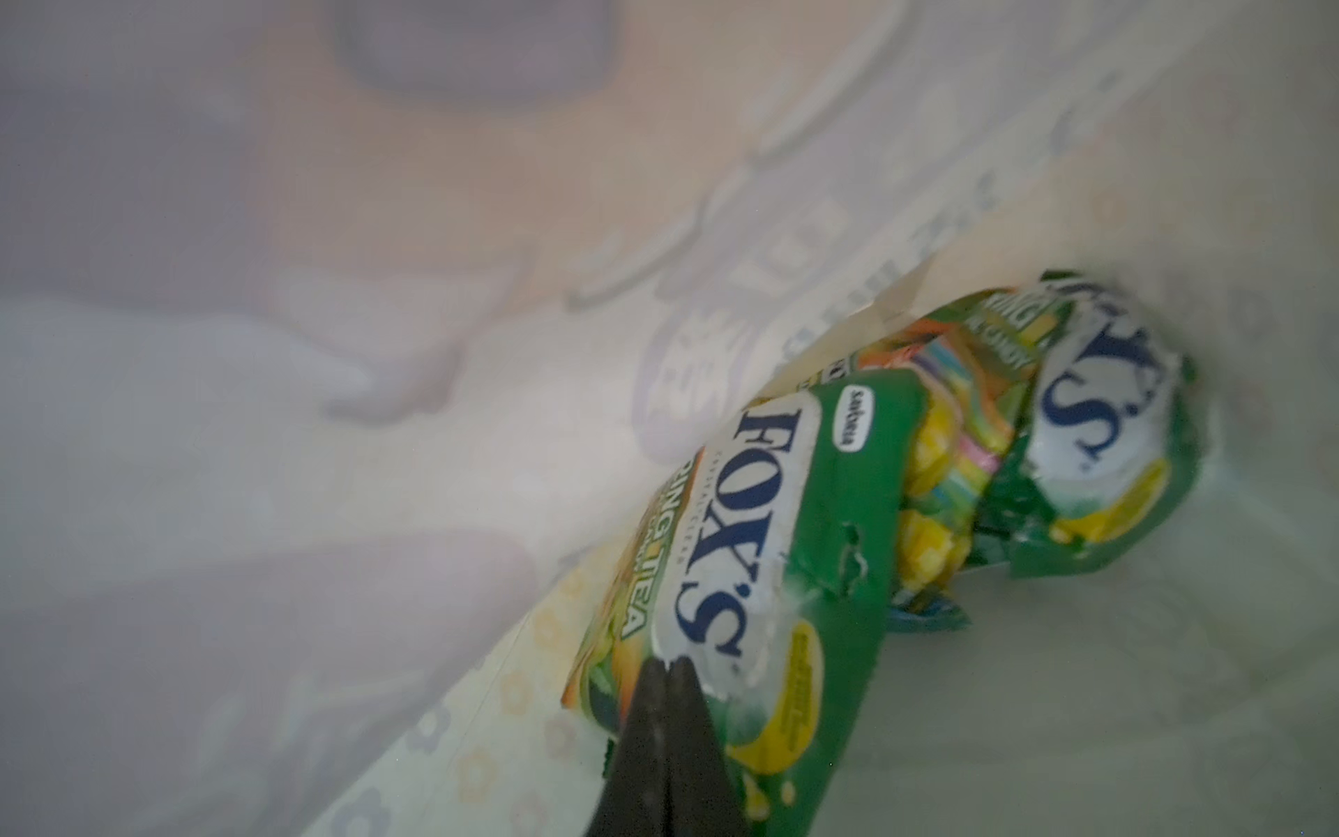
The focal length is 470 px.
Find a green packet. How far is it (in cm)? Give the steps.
Location: (1099, 469)
Edges: (1064, 574), (1139, 307)
Size in pixels = √((1139 − 1064)² + (574 − 307)²) = 277 px
Physical size ≈ 8.0 cm
Depth = focal length × physical size / size in pixels = 470 × 8.0 / 277 = 13.6 cm
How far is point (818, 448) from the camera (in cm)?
12.2
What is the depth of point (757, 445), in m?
0.13
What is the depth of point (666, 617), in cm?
11.3
